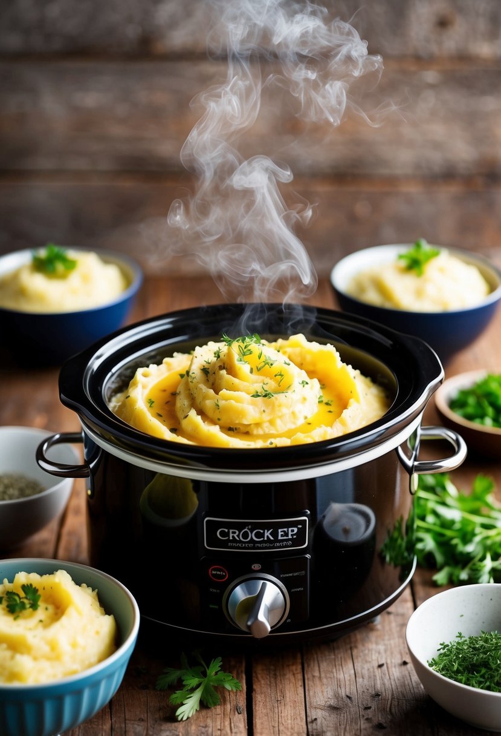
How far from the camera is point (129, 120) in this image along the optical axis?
15.4 ft

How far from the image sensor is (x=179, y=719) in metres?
2.00

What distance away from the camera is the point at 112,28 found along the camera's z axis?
14.6ft

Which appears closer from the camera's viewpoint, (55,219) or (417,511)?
(417,511)

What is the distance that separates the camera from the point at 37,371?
3.83 metres

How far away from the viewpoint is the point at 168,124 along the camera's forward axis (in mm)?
4715

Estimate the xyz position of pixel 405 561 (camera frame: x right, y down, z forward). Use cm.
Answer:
(42, 53, 227)

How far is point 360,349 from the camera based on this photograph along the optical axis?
255 cm

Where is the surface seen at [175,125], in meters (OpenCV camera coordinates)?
(-0.42, -1.37, 4.72)

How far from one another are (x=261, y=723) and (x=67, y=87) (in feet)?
12.0

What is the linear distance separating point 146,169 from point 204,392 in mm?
2903

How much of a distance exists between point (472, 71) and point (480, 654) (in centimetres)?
360

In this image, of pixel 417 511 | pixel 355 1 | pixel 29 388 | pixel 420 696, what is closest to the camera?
pixel 420 696

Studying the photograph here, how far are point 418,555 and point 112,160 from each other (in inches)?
123

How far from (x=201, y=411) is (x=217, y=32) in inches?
116

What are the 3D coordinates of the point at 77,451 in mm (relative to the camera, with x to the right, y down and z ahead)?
(-599, 287, 2891)

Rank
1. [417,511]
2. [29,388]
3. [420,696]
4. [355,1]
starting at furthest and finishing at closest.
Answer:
[355,1] → [29,388] → [417,511] → [420,696]

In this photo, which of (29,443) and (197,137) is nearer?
(29,443)

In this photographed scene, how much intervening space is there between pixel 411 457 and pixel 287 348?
518 mm

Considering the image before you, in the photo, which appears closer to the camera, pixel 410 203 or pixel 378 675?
pixel 378 675

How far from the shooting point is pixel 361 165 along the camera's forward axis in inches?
193

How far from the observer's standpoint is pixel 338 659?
2.20 metres

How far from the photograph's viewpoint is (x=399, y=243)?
202 inches
